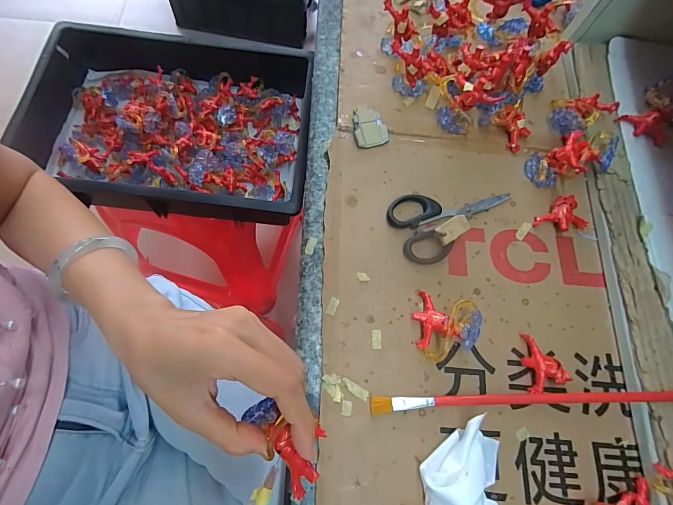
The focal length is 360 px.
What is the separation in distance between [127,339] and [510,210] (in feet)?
1.153

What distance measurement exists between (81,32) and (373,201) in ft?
2.099

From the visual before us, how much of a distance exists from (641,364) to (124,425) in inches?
18.31

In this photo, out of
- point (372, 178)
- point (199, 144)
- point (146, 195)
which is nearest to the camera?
point (372, 178)

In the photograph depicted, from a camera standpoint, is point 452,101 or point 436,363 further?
point 452,101

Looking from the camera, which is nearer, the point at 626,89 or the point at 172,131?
the point at 626,89

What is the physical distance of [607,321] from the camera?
0.339 metres

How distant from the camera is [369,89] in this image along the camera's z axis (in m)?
0.396

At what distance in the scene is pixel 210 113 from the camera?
605 mm

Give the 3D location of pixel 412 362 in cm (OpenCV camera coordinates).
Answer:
(6.3, 9.2, 30.0)

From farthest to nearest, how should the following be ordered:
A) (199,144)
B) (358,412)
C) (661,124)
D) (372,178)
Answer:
(199,144) → (661,124) → (372,178) → (358,412)

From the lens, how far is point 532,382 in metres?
0.309

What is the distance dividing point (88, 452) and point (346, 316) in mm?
265

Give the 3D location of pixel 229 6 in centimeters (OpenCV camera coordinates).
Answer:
(-42.1, -95.3, 138.5)

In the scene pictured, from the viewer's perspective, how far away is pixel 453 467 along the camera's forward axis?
0.863 feet

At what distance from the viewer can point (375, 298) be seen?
315 mm

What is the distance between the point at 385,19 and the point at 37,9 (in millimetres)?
1891

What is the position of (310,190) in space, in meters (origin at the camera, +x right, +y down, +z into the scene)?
(-0.027, -0.062, 0.356)

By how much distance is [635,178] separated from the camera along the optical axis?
0.384 meters

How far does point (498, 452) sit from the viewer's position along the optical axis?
0.286 m

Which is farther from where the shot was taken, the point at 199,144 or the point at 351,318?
the point at 199,144

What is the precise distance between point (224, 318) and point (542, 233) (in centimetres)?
31.5

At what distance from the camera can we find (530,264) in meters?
0.350
